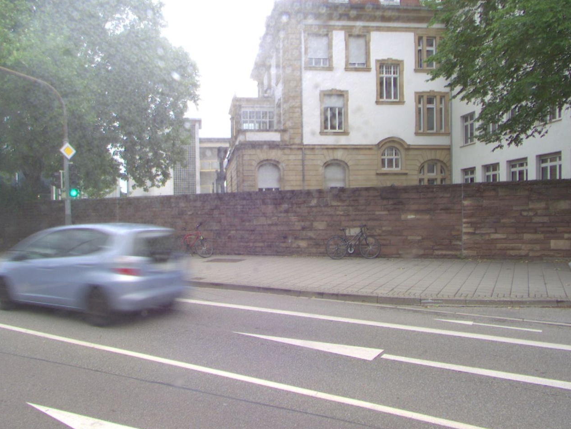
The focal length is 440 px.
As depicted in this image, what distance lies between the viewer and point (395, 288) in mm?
9582

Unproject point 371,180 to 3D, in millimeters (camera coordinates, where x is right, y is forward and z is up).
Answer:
(5926, 31920, 2308)

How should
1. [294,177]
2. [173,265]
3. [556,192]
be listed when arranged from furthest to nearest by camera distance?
[294,177] → [556,192] → [173,265]

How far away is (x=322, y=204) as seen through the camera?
15.3 meters

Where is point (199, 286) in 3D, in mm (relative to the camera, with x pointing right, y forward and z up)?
(-1356, 6888, -1082)

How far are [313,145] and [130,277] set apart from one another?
1016 inches

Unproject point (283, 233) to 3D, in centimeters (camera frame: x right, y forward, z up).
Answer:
(-10, 1584, -64)

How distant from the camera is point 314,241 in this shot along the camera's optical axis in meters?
15.5

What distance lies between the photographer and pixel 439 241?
14286 mm

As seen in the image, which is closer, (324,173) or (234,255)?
(234,255)

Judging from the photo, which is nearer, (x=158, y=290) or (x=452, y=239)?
(x=158, y=290)

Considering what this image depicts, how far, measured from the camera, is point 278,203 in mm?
15893

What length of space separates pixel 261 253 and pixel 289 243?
3.61ft

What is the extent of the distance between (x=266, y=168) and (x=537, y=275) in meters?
21.6

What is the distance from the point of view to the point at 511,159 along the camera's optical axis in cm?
2689

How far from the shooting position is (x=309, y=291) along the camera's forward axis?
9.35m

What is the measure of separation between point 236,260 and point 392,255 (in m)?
5.07

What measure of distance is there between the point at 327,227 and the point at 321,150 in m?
16.6

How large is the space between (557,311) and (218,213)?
11287 millimetres

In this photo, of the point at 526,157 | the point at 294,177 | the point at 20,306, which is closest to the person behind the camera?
the point at 20,306

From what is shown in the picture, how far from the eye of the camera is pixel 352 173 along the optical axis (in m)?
31.7

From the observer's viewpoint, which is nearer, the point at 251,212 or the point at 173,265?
the point at 173,265

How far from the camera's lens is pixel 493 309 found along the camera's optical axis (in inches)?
325
